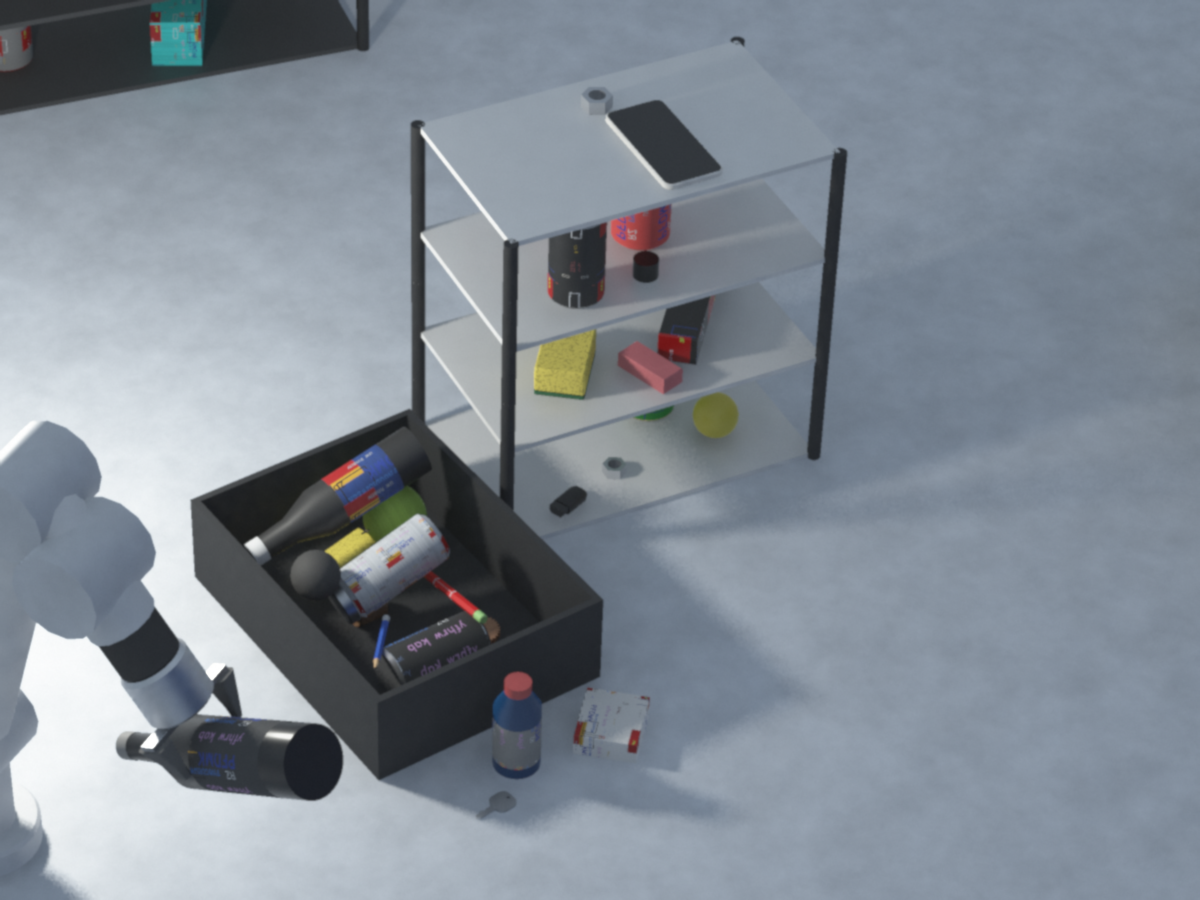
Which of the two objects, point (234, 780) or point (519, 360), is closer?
point (234, 780)

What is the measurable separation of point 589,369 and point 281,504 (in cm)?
39.6

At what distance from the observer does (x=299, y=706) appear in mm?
4174

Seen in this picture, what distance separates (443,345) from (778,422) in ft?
1.448

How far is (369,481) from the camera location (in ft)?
13.927

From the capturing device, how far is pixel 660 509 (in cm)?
444.9

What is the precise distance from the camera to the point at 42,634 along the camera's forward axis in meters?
4.251

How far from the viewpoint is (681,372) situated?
14.343ft

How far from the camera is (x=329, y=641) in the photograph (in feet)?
13.394

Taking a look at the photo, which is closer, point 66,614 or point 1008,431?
point 66,614

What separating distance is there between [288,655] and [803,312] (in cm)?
93.2

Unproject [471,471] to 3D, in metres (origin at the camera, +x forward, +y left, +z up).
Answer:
(4.308, 0.150, -0.025)

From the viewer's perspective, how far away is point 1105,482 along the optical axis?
451.1 centimetres

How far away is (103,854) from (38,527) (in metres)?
0.566

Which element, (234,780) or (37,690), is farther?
(37,690)

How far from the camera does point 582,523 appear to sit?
14.486ft

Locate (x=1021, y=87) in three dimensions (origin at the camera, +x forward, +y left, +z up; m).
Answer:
(5.149, -0.587, 0.504)

